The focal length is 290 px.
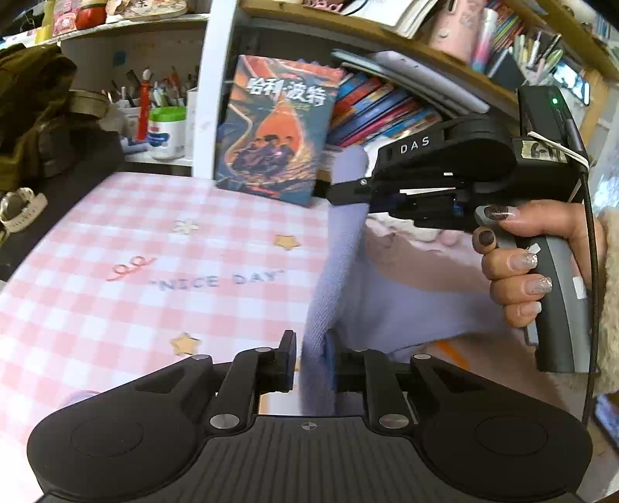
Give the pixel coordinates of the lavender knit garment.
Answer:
[337,271]

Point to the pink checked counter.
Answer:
(135,240)

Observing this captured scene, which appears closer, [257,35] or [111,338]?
[111,338]

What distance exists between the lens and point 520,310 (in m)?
0.139

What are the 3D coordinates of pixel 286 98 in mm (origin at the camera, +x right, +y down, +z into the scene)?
(-37, -254, 383)

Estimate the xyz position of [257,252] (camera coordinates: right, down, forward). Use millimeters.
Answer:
(-65, -17, 352)

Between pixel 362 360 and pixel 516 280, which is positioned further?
pixel 516 280

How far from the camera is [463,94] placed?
14.43 inches

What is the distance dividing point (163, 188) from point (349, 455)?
1.576 ft

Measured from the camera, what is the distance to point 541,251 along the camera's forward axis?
133mm

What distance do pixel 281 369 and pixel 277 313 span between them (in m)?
0.196

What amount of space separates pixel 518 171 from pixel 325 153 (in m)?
0.403

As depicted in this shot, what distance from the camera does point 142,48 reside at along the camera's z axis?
0.493 metres

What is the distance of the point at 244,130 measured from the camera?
409 mm

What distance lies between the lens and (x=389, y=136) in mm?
508

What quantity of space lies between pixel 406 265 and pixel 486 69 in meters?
0.409

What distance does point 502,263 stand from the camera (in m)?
0.145

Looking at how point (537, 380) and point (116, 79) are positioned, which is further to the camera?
point (116, 79)

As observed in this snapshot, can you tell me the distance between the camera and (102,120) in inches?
16.75
